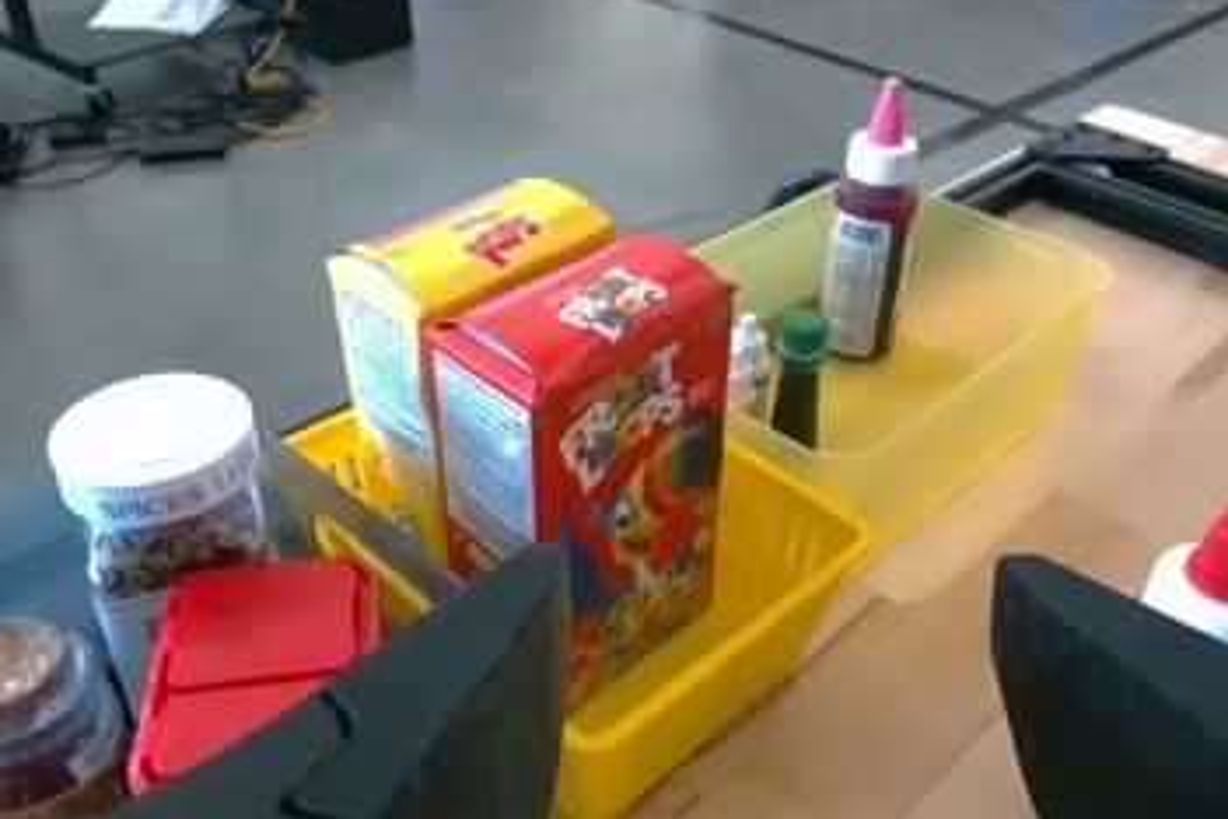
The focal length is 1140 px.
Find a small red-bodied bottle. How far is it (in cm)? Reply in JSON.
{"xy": [876, 194], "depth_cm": 45.4}
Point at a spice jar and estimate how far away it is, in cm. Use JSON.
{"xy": [155, 442], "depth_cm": 25.4}
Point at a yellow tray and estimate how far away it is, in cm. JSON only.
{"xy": [792, 540], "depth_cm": 34.0}
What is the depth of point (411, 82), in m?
3.045
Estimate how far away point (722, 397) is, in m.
0.319
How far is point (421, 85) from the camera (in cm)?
304.8
